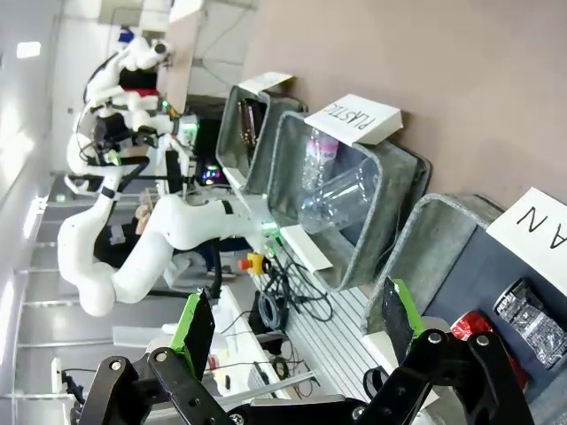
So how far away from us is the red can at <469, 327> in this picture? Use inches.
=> 12.8 inches
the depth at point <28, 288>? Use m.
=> 2.903 metres
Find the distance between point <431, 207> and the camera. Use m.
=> 0.339 metres
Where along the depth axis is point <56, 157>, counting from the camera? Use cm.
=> 464.5 centimetres
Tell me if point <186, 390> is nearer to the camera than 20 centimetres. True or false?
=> True
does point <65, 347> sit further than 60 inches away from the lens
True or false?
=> True
